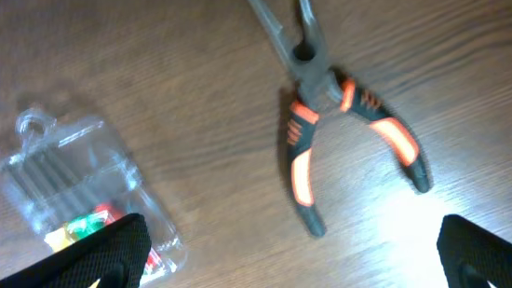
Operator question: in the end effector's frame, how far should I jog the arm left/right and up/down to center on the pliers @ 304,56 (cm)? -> Go 1 cm right and 3 cm up.
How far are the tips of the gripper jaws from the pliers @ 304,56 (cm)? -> 12 cm, roughly.
